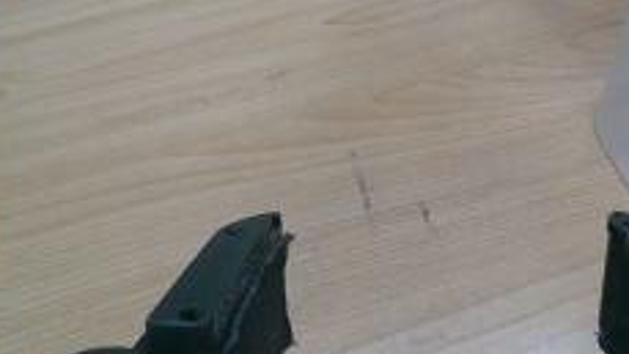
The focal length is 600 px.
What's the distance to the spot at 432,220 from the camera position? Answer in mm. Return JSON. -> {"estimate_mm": 229}
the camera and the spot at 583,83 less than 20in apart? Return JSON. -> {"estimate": true}
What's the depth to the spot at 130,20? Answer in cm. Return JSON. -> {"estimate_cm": 31.8}
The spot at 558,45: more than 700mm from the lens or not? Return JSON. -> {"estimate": false}
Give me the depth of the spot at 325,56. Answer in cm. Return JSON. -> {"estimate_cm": 28.7}
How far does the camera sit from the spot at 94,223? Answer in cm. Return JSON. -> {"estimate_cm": 25.1}
